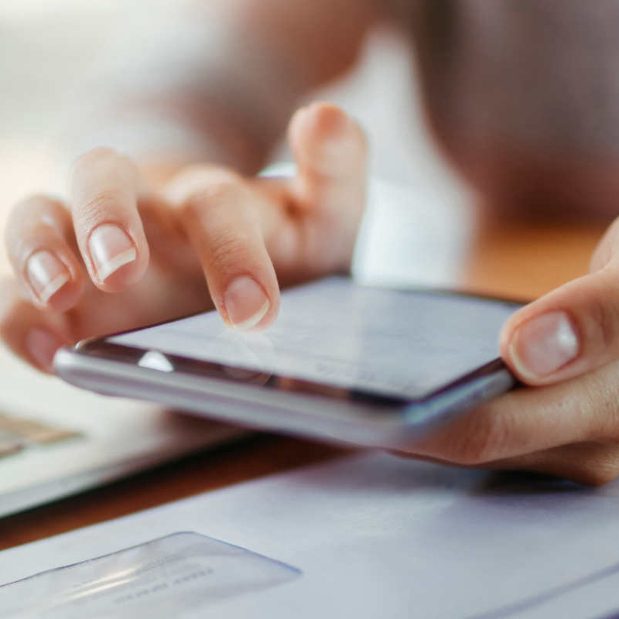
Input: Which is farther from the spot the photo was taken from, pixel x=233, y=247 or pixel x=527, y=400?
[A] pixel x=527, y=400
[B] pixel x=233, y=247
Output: B
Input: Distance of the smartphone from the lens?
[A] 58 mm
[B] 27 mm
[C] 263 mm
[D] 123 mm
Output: C
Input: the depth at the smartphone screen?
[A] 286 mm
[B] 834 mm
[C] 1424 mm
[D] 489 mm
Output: A
